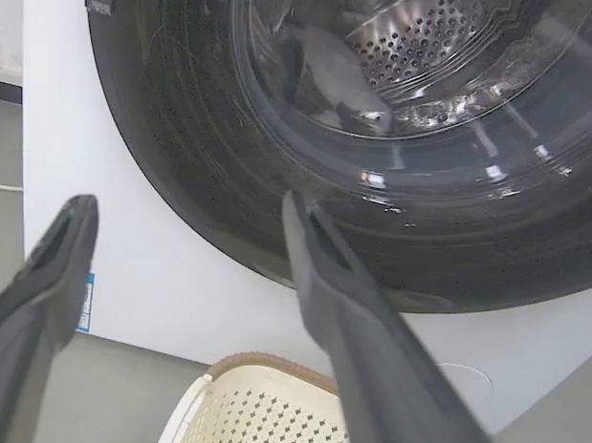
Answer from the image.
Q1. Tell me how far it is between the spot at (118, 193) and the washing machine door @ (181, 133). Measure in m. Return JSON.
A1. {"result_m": 0.114}

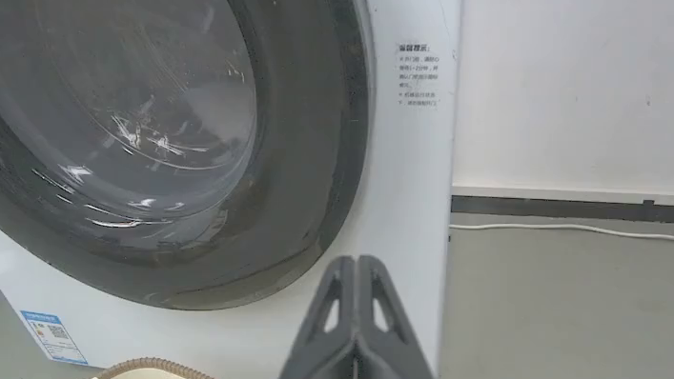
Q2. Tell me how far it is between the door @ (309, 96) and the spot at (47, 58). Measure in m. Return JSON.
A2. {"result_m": 0.304}

